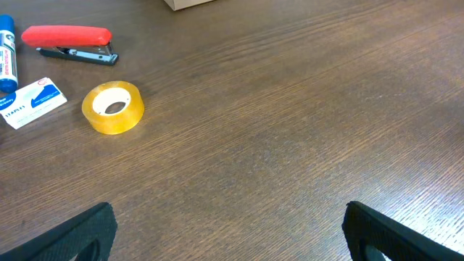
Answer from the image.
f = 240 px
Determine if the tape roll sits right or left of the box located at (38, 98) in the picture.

right

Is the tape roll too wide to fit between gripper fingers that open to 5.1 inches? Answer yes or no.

no

